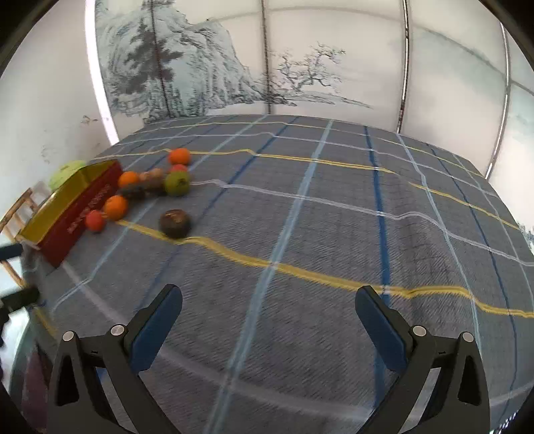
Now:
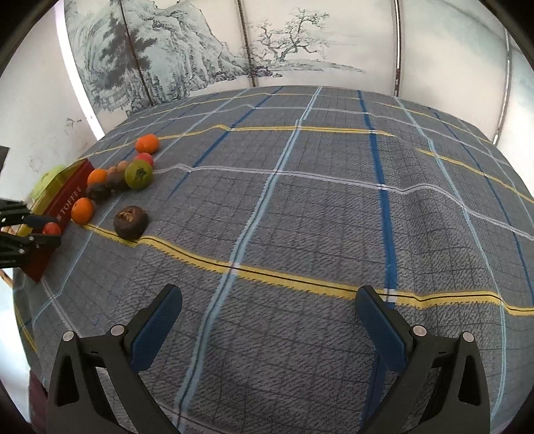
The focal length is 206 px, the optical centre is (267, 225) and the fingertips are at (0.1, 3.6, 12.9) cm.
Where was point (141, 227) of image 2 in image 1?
[186, 229]
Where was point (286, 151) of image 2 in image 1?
[307, 180]
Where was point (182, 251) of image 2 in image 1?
[232, 252]
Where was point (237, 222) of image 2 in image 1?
[272, 233]
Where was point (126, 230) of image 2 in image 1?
[173, 229]
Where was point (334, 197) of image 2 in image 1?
[345, 219]
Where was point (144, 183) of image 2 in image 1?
[183, 191]
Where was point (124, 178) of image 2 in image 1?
[163, 185]
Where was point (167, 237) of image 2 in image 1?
[214, 239]
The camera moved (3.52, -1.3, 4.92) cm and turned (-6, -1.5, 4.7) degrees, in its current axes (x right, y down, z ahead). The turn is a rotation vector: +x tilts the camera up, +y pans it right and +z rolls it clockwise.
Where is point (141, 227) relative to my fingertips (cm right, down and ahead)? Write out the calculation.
Match in image 1: (186, 229)
Lens distortion: too large to triangulate
Depth: about 16.7 cm
Right of the camera: about -11.7 cm
Down from the camera: about 0.2 cm
From the fingertips = (right, down, depth) - fingertips = (-11.7, 0.2, 16.7) - (0.1, 3.6, 12.9) = (-11.8, -3.4, 3.8) cm
Between the fingers? no
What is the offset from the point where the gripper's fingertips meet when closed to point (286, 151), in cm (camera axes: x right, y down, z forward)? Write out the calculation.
Match in image 1: (307, 180)
Lens distortion: small
Without the rotation = (307, 180) rotated by (6, 1.5, -4.7) degrees = (309, 153)
Parallax in x = 309 - 286 = 23 px
Pixels from centre = 309 - 267 = 42 px
Depth = (focal length * move right - pixels from centre * move ahead) / parallax = (206 * 3.52 - 42 * 4.92) / 23 = (725.12 - 206.64) / 23 = 518.48 / 23 = 22.5 cm
Right of the camera: about 2.3 cm
Down from the camera: about -8.5 cm
From the fingertips = (right, down, depth) - fingertips = (2.3, -8.5, 22.5) - (0.1, 3.6, 12.9) = (2.2, -12.1, 9.6) cm
Between the fingers? no
